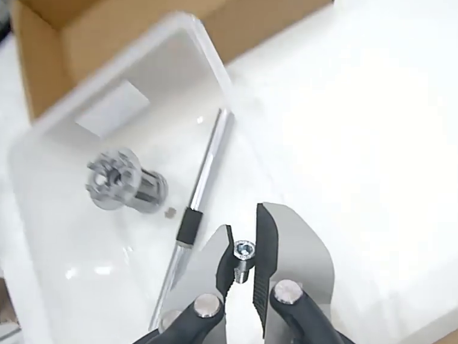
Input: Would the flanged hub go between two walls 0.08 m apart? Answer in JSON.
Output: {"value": true}
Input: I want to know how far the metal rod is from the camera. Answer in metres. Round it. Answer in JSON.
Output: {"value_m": 0.28}
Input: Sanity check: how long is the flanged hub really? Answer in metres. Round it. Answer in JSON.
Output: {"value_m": 0.07}
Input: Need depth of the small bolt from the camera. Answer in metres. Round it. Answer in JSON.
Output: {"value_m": 0.12}
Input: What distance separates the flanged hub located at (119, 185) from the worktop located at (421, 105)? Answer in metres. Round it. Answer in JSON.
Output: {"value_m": 0.28}
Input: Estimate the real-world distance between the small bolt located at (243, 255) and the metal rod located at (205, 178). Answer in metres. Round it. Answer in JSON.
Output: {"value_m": 0.17}
